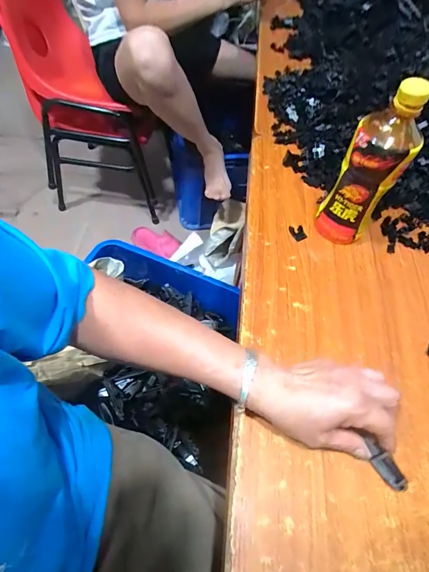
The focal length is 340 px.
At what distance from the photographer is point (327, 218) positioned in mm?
481

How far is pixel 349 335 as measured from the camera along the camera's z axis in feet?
1.34

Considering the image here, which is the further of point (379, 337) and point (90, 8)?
point (90, 8)

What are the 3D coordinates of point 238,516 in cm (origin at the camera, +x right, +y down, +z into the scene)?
(2.1, 20.5, 29.7)

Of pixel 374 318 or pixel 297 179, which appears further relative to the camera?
pixel 297 179

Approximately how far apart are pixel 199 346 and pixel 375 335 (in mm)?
224

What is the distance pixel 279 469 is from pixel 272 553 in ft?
0.21

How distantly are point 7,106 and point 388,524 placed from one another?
1.40 meters

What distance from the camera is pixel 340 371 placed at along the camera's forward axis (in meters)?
0.33

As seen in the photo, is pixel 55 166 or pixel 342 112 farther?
pixel 55 166

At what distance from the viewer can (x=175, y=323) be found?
13.45 inches

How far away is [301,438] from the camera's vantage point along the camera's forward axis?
0.31 meters

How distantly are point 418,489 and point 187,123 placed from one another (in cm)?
86.2

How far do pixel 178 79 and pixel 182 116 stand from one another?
13.8cm

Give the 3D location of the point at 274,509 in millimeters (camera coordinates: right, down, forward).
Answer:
(55, 203, 303)

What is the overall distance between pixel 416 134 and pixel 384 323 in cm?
21.6

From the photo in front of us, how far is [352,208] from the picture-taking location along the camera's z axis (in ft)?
1.45

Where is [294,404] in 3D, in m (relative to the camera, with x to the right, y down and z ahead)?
(0.072, 0.107, 0.305)

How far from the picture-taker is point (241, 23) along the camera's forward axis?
1.40 m

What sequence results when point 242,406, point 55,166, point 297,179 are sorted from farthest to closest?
point 55,166 > point 297,179 > point 242,406

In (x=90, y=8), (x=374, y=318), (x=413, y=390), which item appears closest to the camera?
(x=413, y=390)

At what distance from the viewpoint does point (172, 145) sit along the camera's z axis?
1.14 metres

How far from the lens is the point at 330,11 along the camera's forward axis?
817mm
